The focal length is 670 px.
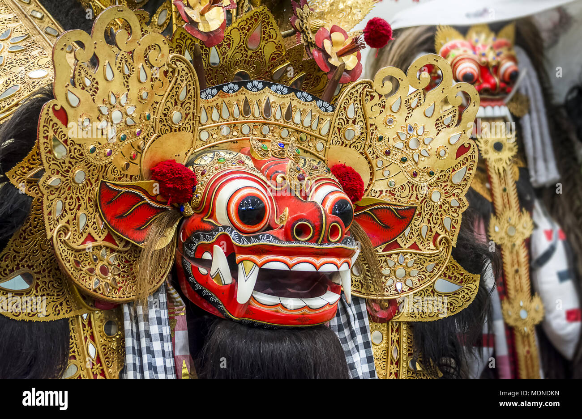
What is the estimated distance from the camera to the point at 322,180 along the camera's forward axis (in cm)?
214

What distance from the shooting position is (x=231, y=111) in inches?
86.7

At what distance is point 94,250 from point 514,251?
2422mm

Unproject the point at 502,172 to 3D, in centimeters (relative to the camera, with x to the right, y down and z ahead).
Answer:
(114, -20, 358)

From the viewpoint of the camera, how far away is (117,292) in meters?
2.02

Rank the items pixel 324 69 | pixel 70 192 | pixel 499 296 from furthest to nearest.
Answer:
pixel 499 296, pixel 324 69, pixel 70 192

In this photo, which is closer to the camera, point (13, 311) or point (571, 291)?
point (13, 311)

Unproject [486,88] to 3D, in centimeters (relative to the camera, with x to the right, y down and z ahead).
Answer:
(107, -66, 363)

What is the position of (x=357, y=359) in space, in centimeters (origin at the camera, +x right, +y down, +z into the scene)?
(24, 54, 241)

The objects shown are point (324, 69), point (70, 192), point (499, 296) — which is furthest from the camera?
point (499, 296)

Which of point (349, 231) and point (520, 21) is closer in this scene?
point (349, 231)

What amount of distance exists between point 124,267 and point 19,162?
44 centimetres

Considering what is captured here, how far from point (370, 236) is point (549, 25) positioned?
2.15 metres

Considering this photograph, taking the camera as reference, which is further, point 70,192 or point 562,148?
point 562,148

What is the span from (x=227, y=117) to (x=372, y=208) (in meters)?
0.62

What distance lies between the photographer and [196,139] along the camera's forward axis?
7.03ft

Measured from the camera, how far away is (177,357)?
2.13 meters

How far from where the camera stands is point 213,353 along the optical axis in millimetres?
2066

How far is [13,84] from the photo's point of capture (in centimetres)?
211

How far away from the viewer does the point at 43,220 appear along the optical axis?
1956 millimetres

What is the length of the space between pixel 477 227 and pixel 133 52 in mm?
1597

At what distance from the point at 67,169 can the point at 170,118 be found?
37 centimetres

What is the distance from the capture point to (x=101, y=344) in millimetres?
2076
